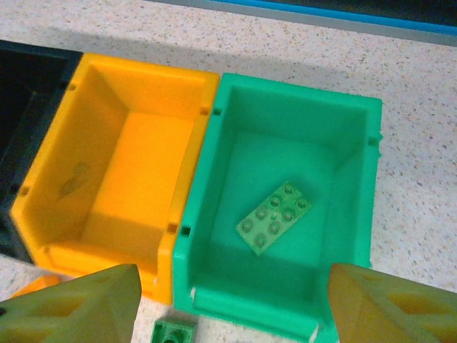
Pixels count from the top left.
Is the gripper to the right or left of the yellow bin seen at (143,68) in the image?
right
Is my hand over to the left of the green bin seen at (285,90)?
yes
